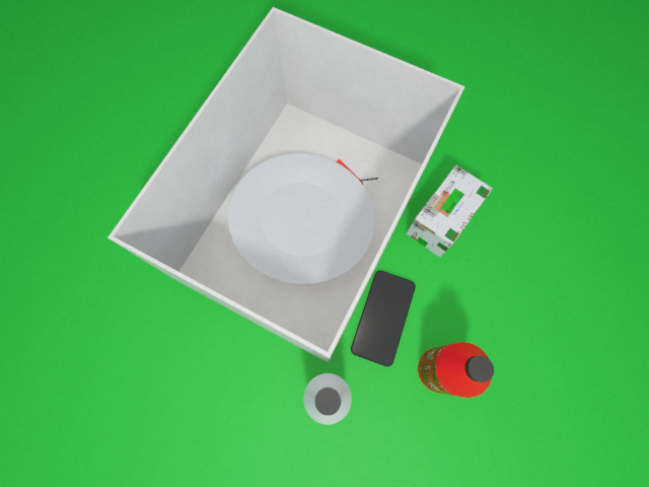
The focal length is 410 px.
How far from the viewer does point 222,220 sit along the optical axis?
73.3 centimetres

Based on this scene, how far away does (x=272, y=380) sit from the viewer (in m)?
0.654

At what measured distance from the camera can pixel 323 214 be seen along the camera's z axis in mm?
719

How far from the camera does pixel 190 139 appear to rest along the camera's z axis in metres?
0.553

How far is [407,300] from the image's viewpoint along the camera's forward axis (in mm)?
684

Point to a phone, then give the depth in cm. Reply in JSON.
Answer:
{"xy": [383, 319], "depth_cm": 67.5}

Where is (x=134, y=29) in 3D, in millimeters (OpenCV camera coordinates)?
(-399, -448, 865)

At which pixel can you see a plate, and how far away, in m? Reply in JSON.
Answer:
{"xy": [301, 218], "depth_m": 0.711}

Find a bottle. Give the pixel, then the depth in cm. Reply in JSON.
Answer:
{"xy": [328, 399], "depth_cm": 46.8}

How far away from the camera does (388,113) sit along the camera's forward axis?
68.0 centimetres

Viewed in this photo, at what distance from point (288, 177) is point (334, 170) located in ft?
0.273

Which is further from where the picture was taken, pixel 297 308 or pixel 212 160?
pixel 297 308

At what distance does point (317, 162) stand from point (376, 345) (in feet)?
1.102

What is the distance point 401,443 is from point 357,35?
2.550 feet

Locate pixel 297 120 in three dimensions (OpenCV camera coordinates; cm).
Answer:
(-5.2, -23.8, 79.5)

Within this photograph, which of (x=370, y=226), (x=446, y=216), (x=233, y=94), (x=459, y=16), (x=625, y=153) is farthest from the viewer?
(x=459, y=16)

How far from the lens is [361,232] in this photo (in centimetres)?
70.1

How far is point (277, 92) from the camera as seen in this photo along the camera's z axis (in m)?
0.741

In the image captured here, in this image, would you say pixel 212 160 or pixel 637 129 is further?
pixel 637 129

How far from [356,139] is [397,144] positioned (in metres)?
0.080
